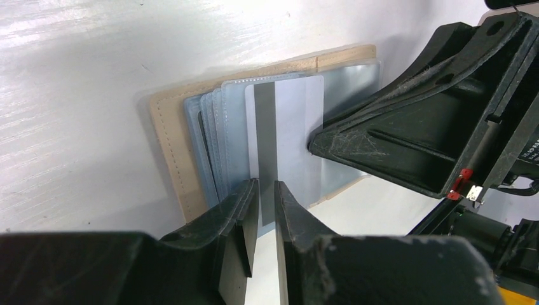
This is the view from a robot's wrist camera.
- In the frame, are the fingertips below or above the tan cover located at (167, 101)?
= below
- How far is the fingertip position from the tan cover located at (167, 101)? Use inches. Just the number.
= 2.5
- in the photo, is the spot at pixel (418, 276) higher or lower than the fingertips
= lower
